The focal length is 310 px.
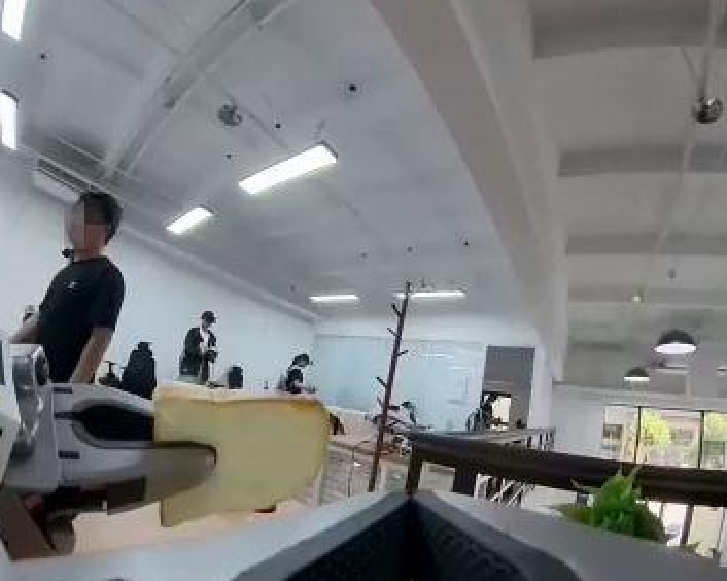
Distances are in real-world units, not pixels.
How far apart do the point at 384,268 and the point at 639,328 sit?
5.504m

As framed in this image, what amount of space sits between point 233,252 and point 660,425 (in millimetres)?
9276

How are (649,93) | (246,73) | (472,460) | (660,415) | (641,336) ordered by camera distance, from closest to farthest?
(472,460)
(649,93)
(246,73)
(660,415)
(641,336)

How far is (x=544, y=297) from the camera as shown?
2.506 metres

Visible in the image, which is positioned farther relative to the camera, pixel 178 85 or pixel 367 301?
pixel 367 301

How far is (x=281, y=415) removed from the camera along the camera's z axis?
19.9 cm

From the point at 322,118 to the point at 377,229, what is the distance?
7.159 ft

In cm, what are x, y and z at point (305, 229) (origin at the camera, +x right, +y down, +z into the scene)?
(-102.6, -108.4, 558.8)

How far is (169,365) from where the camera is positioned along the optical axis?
5.561 meters

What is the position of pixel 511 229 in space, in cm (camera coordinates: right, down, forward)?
(84.7, -37.4, 168.8)

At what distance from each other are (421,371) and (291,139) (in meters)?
4.573

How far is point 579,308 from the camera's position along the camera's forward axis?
5.260 m

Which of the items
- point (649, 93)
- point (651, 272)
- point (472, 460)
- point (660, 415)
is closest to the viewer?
point (472, 460)

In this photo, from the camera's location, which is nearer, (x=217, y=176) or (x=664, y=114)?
(x=664, y=114)

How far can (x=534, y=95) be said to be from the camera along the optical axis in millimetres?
2273

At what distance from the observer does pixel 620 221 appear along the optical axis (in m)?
3.233

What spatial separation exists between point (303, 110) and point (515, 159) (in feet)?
8.548

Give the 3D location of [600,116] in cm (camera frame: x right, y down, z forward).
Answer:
(208.2, -169.8, 224.7)

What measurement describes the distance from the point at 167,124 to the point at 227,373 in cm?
475.5

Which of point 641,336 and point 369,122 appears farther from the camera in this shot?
point 641,336

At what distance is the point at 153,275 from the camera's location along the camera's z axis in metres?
5.528

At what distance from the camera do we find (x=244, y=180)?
2.978 m

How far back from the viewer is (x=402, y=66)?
7.964 feet
